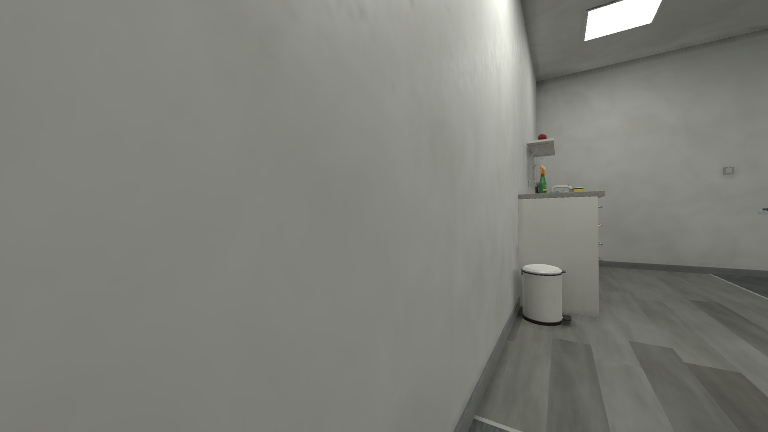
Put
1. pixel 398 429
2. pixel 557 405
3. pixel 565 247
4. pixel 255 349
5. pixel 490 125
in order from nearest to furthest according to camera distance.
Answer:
pixel 255 349
pixel 398 429
pixel 557 405
pixel 490 125
pixel 565 247

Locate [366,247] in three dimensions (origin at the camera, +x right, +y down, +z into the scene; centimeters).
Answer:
(-3.1, 5.6, 50.7)

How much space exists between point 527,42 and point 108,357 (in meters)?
3.983

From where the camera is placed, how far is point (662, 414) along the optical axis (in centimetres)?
106.7

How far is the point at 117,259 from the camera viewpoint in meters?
0.222

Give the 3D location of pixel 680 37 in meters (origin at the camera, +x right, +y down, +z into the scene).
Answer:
(3.343, -2.013, 3.195)

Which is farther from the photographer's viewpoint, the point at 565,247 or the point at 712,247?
the point at 712,247

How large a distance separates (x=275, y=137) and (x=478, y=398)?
4.065 feet

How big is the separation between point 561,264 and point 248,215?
239.2 cm

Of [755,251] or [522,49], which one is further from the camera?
[755,251]

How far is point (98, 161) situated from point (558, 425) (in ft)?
4.638

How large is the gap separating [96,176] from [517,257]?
2.438 meters

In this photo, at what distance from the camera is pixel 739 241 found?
3.195 m

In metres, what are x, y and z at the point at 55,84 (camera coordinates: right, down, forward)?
(-0.227, -0.091, 0.196)

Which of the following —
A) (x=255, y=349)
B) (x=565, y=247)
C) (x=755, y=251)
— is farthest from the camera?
(x=755, y=251)

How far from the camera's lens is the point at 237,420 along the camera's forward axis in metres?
0.303

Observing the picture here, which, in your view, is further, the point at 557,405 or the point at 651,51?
the point at 651,51

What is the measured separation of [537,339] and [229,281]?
1.902 meters

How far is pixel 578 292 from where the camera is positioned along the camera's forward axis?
2093 millimetres

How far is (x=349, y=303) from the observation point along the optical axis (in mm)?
465

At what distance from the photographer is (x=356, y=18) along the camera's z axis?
0.488 metres

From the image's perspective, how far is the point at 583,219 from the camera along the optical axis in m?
2.069

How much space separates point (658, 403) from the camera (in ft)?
3.700
